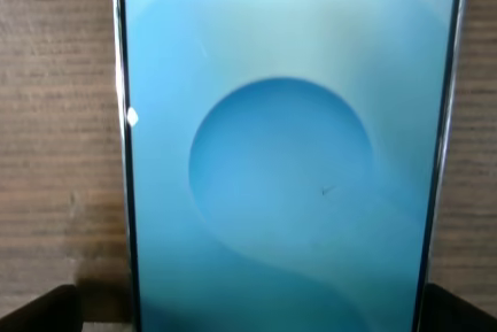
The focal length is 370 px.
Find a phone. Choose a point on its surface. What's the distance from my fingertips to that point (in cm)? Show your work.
Where the fingertips would meet: pixel (247, 305), depth ≈ 9.5 cm
Phone: pixel (287, 59), depth ≈ 7.5 cm
Ahead = object depth − fingertip depth = 7.5 − 9.5 = -2.0 cm
Right of the fingertips ≈ 0.8 cm
Down from the fingertips ≈ -5.7 cm
Straight-line distance = √(ahead² + right² + down²) = √((-2.0)² + 0.8² + (-5.7)²) = 6.1 cm
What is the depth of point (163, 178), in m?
0.080
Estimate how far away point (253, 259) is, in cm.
8.3
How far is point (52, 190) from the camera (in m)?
0.093
